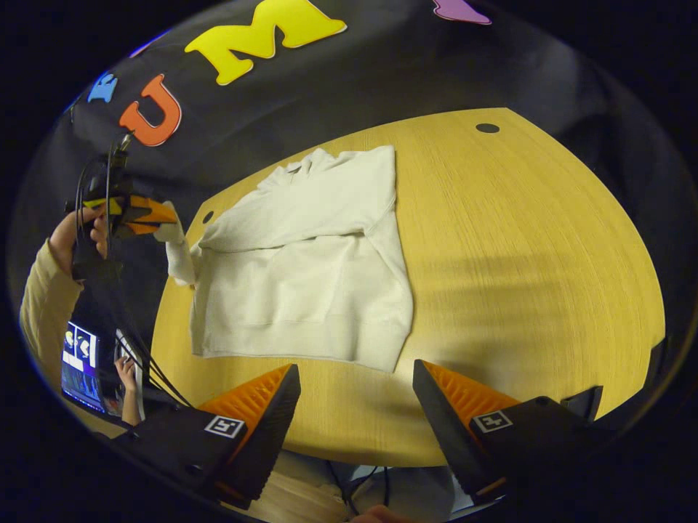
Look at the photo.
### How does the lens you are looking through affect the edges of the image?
The wide fisheye view curves the scene and leaves the corners dark.

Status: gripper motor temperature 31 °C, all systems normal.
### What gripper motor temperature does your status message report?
The status message reports a gripper motor temperature of 31 °C.

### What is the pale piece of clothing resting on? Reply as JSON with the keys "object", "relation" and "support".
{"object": "pale piece of clothing", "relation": "on", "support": "wooden table"}

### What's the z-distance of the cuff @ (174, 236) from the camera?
~31.3 centimetres

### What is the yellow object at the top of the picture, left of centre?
It is a large yellow letter M on the dark backdrop.

